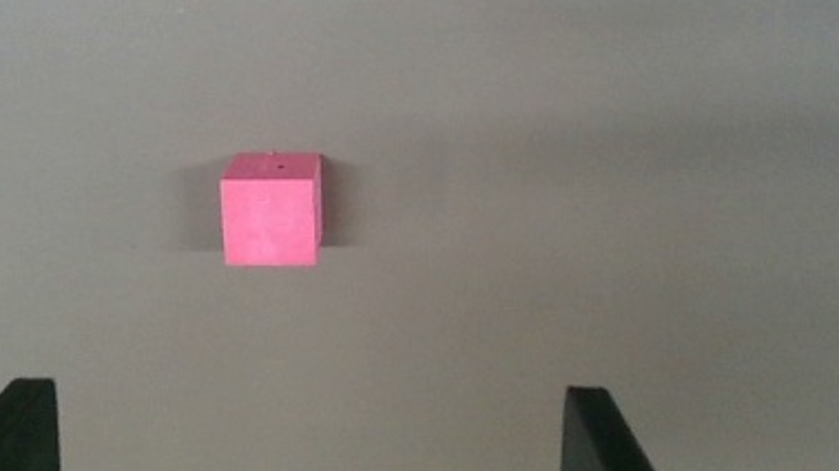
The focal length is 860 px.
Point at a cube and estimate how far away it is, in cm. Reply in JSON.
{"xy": [273, 211], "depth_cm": 55.3}
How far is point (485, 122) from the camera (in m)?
0.595
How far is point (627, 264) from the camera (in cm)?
61.6
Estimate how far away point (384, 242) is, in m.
0.615
